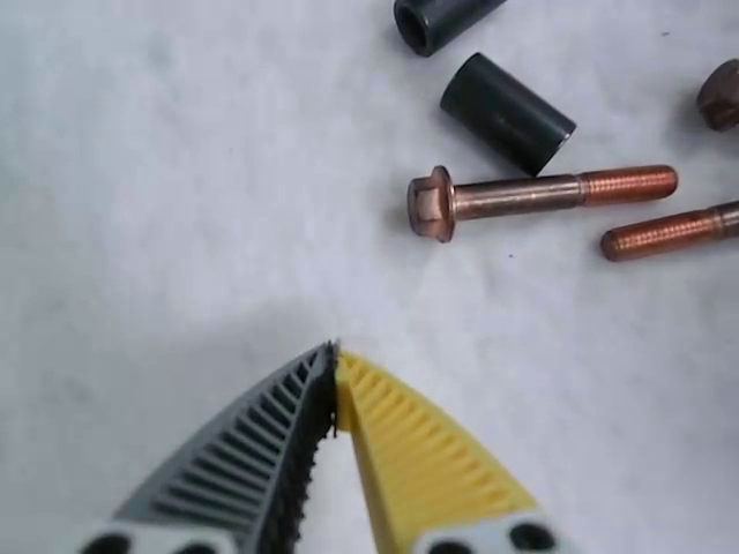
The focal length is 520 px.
Q1. Please compute the straight-line distance between the sleeve seen at x=508, y=97 and the bolt seen at x=531, y=196.
A1. Close to 2.7 centimeters.

Q2. Report the point-to-point distance between point x=658, y=298 and point x=125, y=146.
A2. ~15.8 centimeters

Q3. Camera distance of the bolt seen at x=531, y=196?
A3. The depth is 13.9 centimeters.

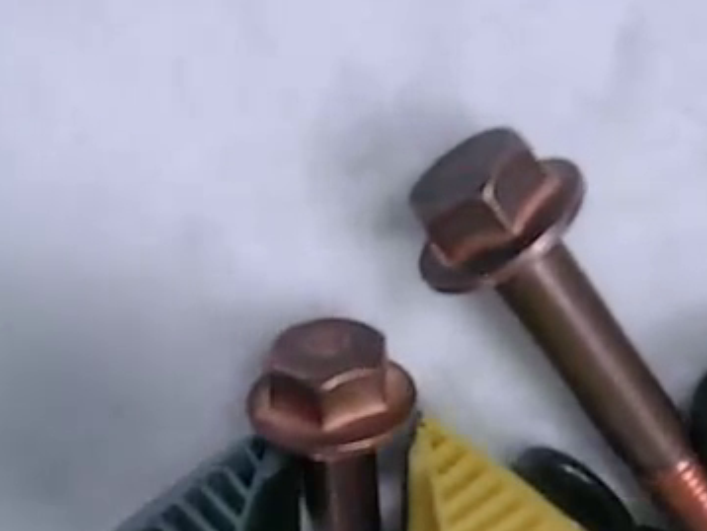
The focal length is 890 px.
Q4. Please compute the straight-line distance between point x=465, y=103 and the bolt seen at x=332, y=397.
A4. Close to 3.7 centimeters.

Q5. Report the point-to-point distance between point x=555, y=44 and point x=435, y=83.
A5. ~1.4 centimeters

Q6. Camera distance of point x=551, y=190?
A6. The depth is 9.6 centimeters.

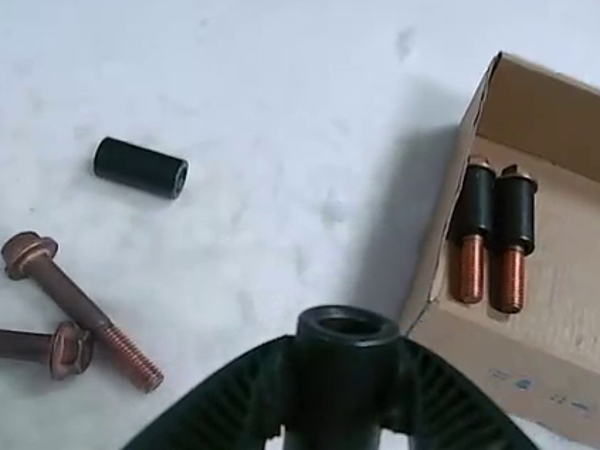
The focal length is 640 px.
Q7. Please compute the straight-line distance between point x=555, y=290 and the upright black sleeve seen at x=339, y=410.
A7. Close to 19.1 centimeters.

Q8. Report the point-to-point distance between point x=397, y=95 and point x=362, y=84.
A8. ~1.9 centimeters

Q9. Camera distance of the upright black sleeve seen at x=339, y=410?
A9. The depth is 11.4 centimeters.

